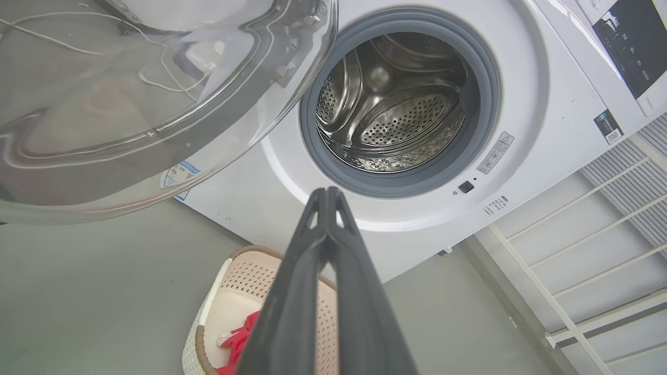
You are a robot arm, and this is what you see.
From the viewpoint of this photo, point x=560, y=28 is 34.3 cm away.
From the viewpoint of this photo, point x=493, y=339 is 117.9 cm away.
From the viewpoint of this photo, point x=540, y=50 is 36.4 cm away.
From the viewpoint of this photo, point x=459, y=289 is 129.0 cm away.
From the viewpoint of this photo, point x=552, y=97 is 39.0 cm away.
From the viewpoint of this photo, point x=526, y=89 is 40.3 cm away.
